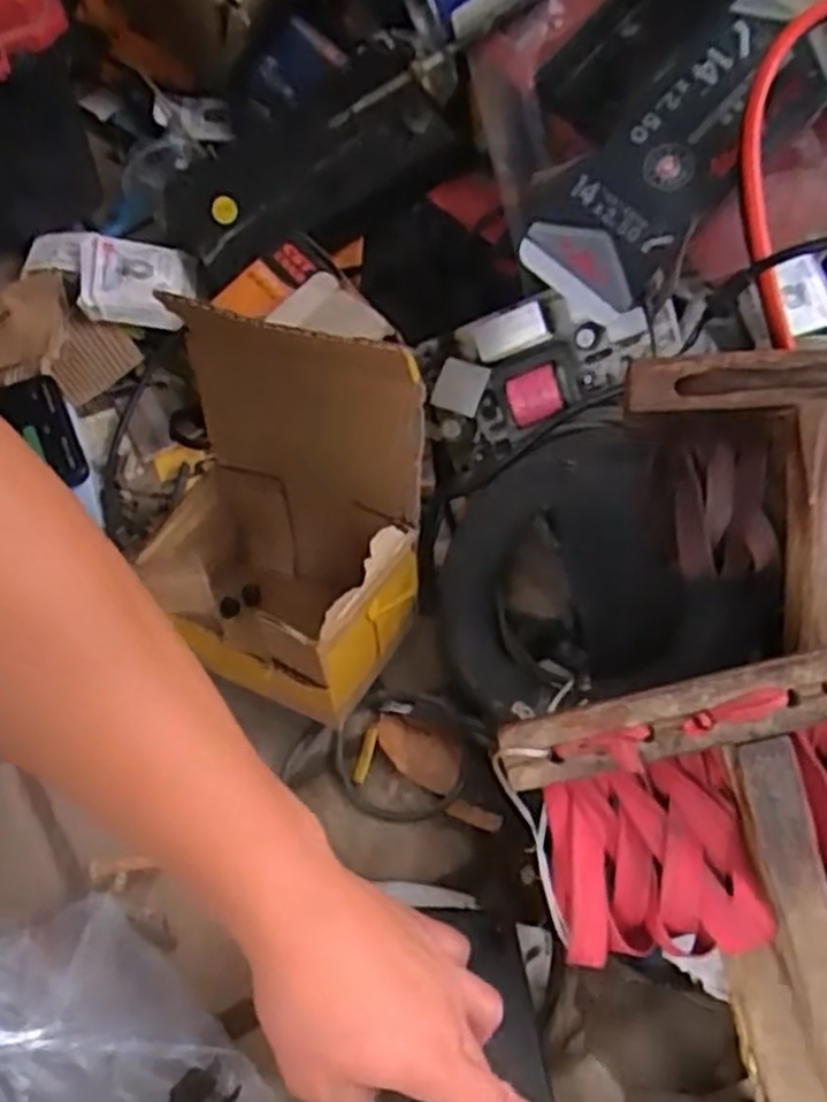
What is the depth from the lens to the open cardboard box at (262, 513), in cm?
47.4
